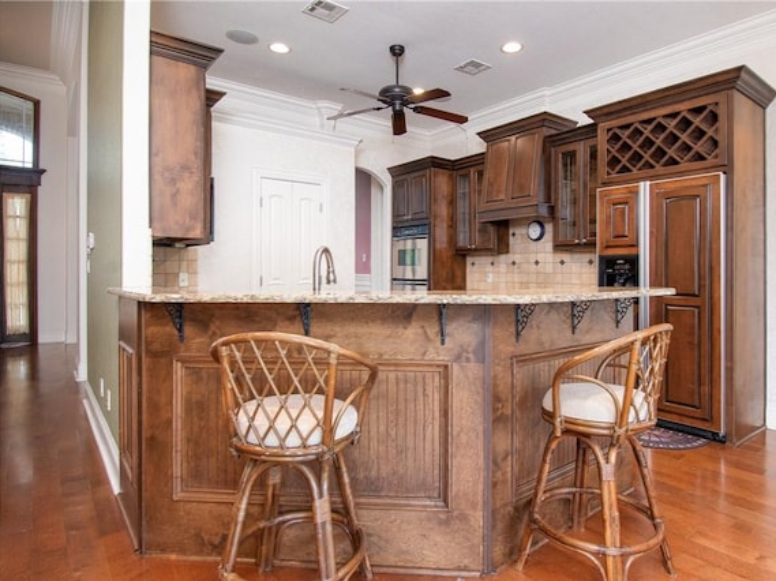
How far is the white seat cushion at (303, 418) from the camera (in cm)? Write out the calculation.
Opposite edges: (234, 421), (358, 421)
Real size ≈ 39.1 cm
Size in pixels = 358 - 234 = 124 px
Focal length ≈ 510 px
Distance from the camera = focal length · real size / size in pixels = 510 · 39.1 / 124 = 160.8 cm
